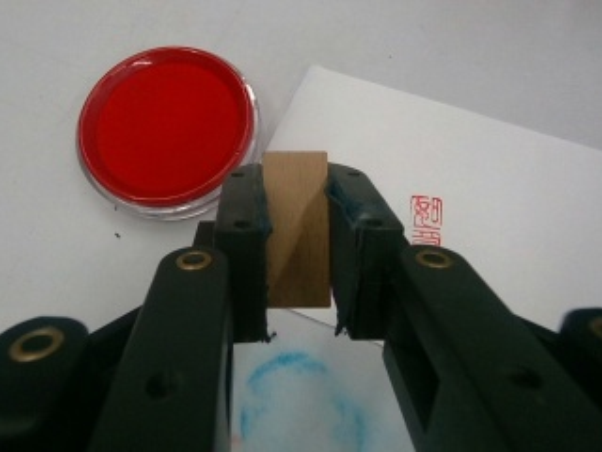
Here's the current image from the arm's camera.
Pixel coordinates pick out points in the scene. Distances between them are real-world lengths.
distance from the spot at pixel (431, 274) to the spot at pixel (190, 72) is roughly 5.8 inches
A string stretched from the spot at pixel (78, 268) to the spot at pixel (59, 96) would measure 3.4 inches.
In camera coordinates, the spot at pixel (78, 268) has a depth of 6.5 inches.
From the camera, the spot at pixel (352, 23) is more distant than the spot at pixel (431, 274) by 5.0 inches.
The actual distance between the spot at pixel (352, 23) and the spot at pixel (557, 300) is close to 6.0 inches.
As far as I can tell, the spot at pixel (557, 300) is 6.5 inches from the camera.
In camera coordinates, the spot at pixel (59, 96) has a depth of 7.4 inches.
